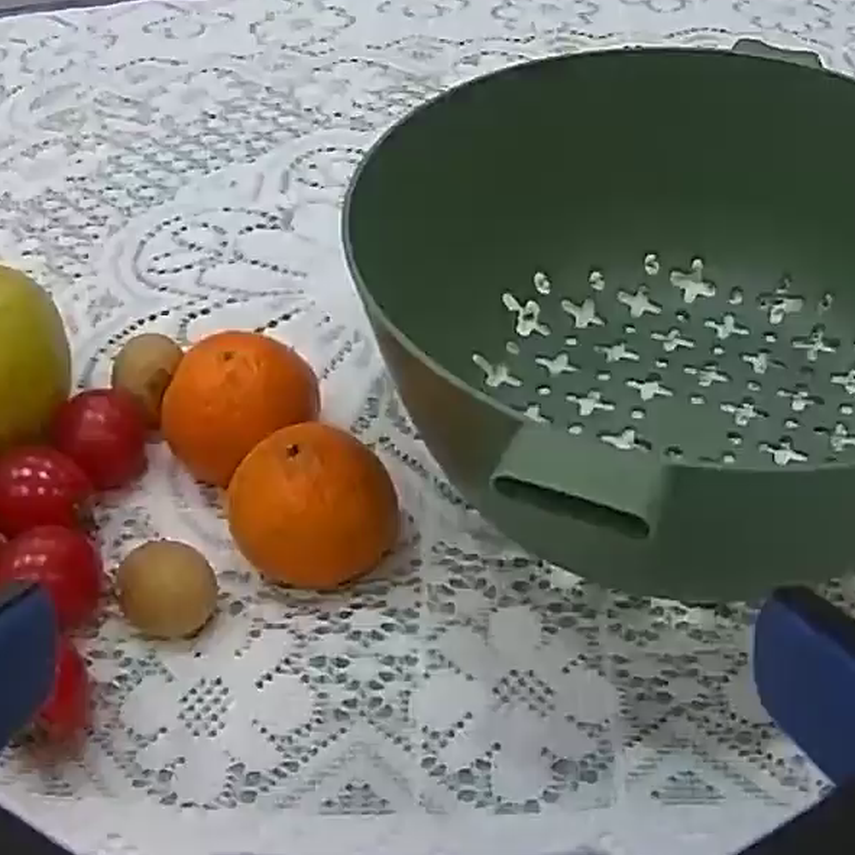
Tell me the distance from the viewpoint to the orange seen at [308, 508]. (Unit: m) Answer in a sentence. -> I'd estimate 0.27 meters.
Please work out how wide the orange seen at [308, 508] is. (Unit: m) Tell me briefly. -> The orange seen at [308, 508]: about 0.04 meters.
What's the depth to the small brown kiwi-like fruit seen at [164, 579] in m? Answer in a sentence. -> Its depth is about 0.27 meters.
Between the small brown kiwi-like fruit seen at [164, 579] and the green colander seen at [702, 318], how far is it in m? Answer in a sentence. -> They're about 0.20 meters apart.
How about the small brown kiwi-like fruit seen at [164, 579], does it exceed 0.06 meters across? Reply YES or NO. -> NO.
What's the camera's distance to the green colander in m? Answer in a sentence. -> I'd estimate 0.36 meters.
